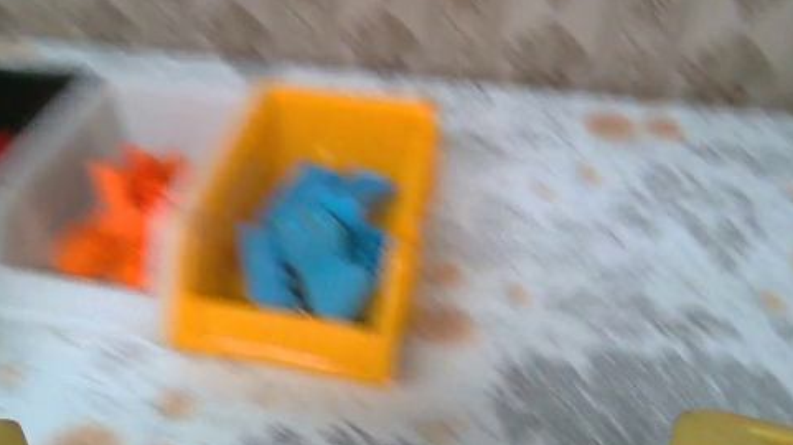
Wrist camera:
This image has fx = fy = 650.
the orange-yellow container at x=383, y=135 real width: 12.0cm
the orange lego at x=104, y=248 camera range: 39.8cm
